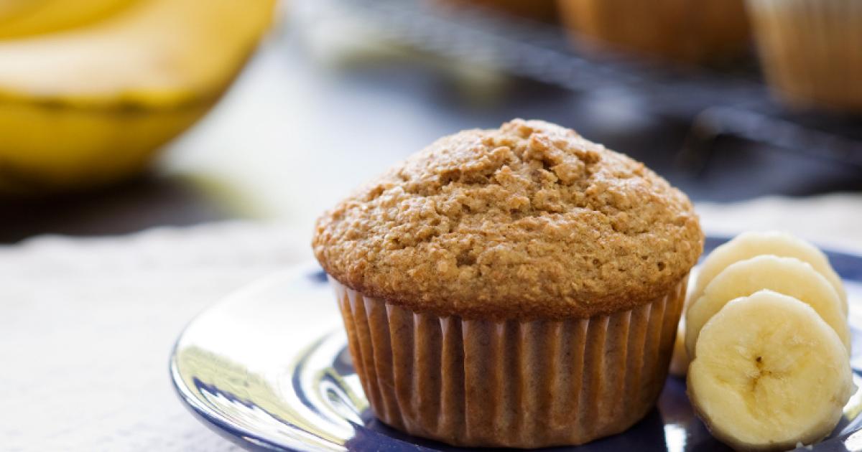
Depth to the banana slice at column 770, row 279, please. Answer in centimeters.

About 32.8cm from the camera.

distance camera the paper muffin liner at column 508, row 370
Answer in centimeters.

Its depth is about 32.5cm.

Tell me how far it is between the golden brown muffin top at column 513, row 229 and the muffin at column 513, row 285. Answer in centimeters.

It's about 1.2cm.

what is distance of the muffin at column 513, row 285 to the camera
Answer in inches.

It's 12.3in away.

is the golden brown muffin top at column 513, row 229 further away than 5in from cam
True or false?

true

